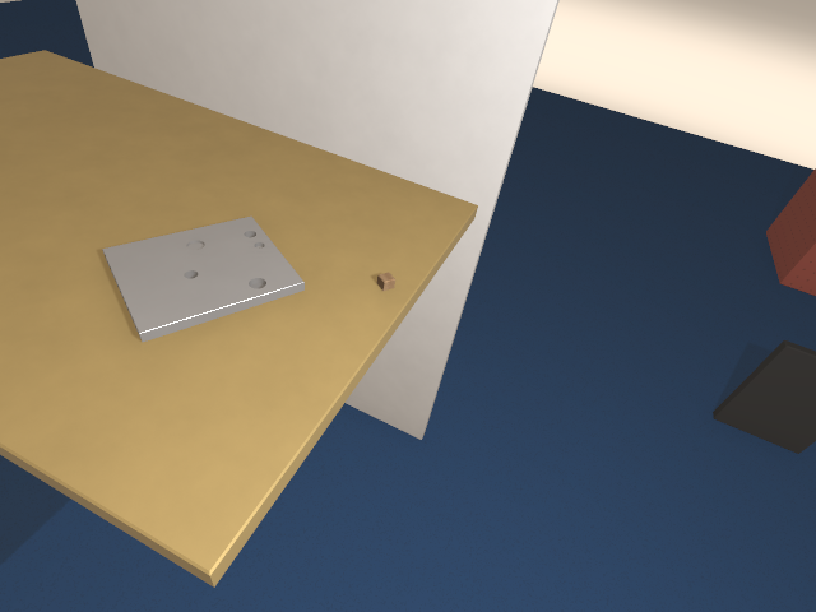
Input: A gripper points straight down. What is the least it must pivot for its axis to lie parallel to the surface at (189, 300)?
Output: 90 degrees
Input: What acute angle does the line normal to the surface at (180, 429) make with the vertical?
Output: 0 degrees
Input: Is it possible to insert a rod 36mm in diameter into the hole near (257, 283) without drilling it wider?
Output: no
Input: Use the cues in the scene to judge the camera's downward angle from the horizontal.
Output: 42 degrees
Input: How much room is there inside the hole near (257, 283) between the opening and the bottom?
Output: 9mm
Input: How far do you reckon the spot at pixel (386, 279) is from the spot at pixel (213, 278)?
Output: 212mm
